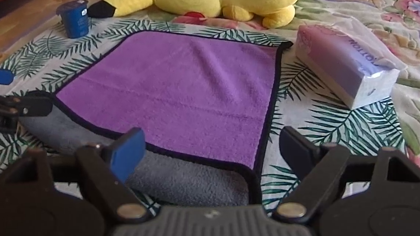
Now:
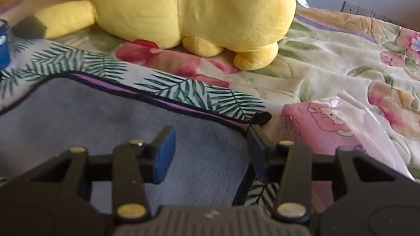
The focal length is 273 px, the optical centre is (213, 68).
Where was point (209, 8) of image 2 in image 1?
out of view
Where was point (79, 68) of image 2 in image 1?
[149, 29]
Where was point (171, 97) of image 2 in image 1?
[221, 37]
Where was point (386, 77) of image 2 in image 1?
[385, 28]
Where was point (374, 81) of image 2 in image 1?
[374, 29]
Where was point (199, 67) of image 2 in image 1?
[237, 26]
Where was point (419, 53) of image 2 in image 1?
[416, 12]
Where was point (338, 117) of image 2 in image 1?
[336, 28]
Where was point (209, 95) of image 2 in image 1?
[247, 36]
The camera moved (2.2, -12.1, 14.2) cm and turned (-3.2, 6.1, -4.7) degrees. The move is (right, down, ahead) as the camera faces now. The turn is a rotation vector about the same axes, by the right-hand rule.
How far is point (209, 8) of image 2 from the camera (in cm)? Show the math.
In image 1: out of view, so can't triangulate
Depth by eye ≈ 43.4 cm
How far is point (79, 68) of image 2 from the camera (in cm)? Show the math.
In image 1: (149, 29)
Lens distortion: too large to triangulate
Depth by eye ≈ 37.4 cm
